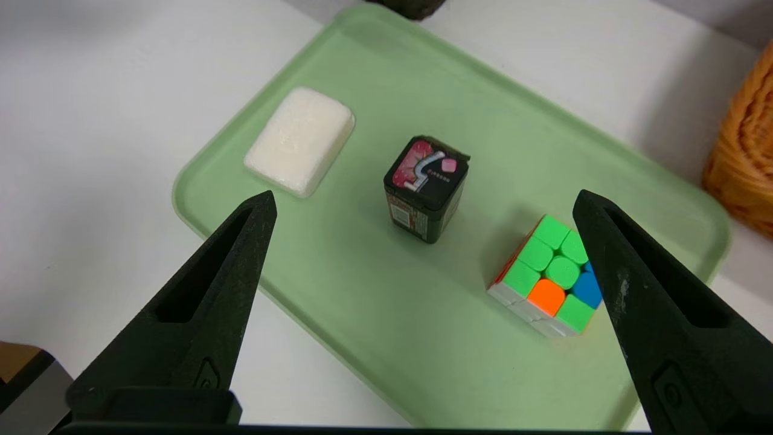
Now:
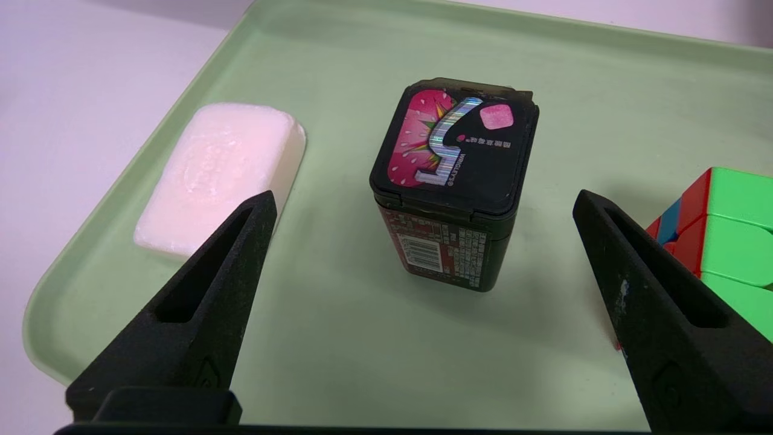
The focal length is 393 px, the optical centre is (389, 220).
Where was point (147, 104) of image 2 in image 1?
[253, 64]
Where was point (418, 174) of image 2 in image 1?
[405, 182]
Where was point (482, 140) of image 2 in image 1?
[438, 175]
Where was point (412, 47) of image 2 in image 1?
[438, 78]
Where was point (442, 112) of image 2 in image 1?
[425, 155]
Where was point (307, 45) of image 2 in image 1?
[369, 53]
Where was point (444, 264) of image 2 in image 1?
[411, 224]
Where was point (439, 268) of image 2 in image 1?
[408, 225]
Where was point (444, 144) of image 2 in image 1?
[421, 171]
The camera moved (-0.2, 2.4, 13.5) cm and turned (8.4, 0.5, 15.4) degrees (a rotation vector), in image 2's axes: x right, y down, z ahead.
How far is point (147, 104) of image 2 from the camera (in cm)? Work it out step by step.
Same point in image 1: (253, 64)
Lens distortion: small
Corrected for the turn = (253, 64) rotated by (-8.4, -0.5, -15.4) degrees = (227, 166)
Parallax in x = 227 - 147 = 80 px
Pixels from centre = 227 - 389 = -162 px
Depth = (focal length × move right - pixels from centre × move ahead) / parallax = (393 × (-0.2) - (-162) × 13.5) / 80 = (-78.6 - (-2187)) / 80 = 2108.4 / 80 = 26.4 cm
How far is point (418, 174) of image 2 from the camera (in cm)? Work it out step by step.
Same point in image 1: (405, 182)
Lens distortion: small
Corrected for the turn = (405, 182) rotated by (-8.4, -0.5, -15.4) degrees = (399, 237)
Parallax in y = 237 - 174 = 63 px
Pixels from centre = 237 - 220 = 17 px
Depth = (focal length × move down - pixels from centre × move ahead) / parallax = (393 × 2.4 - 17 × 13.5) / 63 = (943.2 - 229.5) / 63 = 713.7 / 63 = 11.3 cm
